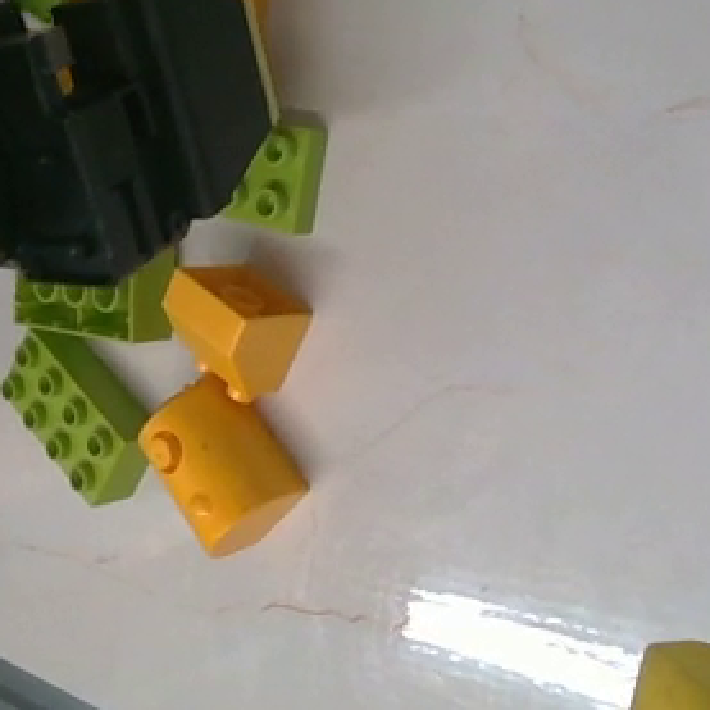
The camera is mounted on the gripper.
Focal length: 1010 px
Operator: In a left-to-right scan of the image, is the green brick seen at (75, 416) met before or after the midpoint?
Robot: Before.
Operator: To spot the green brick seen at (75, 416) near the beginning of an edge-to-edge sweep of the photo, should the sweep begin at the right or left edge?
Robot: Left.
